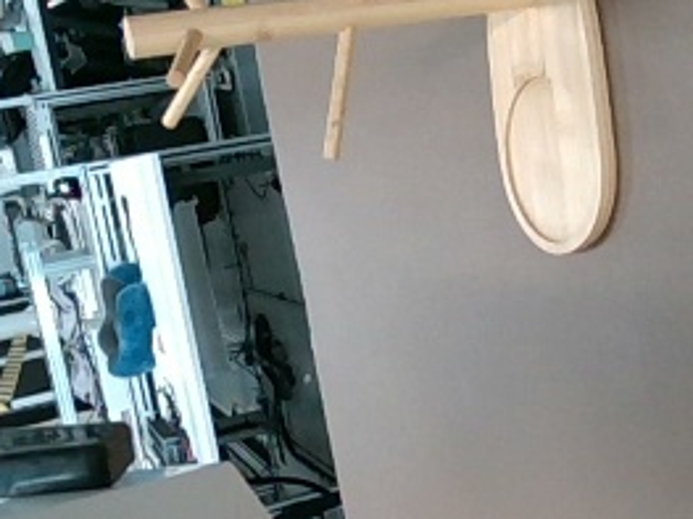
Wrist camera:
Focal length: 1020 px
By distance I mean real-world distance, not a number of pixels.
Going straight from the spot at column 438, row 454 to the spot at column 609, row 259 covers 0.44 m.
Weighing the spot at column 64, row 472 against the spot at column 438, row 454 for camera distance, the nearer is the spot at column 64, row 472.
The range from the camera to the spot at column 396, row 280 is 1.11 m.
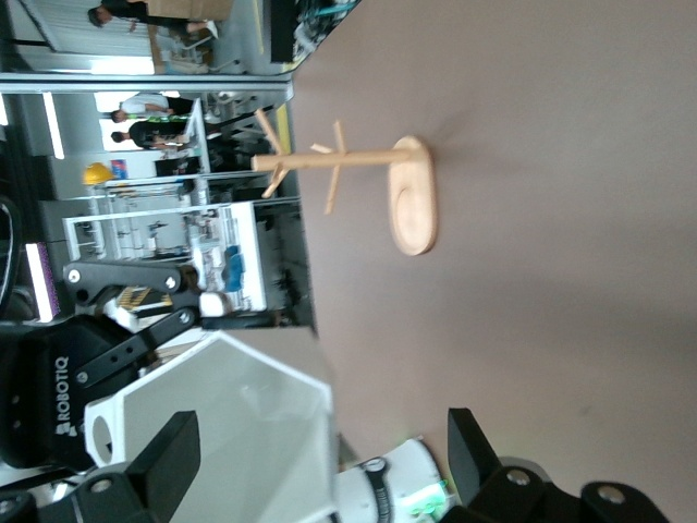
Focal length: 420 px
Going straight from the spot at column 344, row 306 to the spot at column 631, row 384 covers 0.85 m.
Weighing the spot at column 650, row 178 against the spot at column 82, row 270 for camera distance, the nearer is the spot at column 82, row 270.
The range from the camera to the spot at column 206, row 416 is 0.19 m.
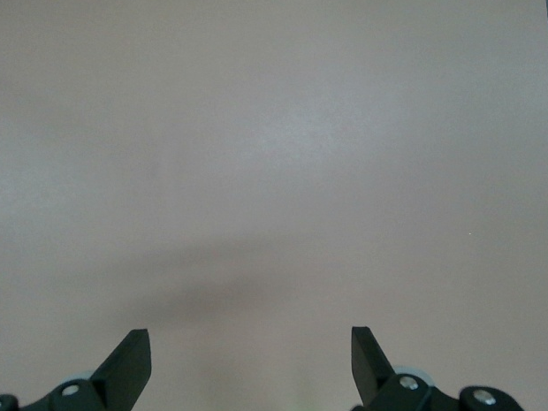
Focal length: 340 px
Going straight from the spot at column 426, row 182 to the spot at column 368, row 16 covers 0.33 m.
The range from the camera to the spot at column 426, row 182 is 0.64 m.
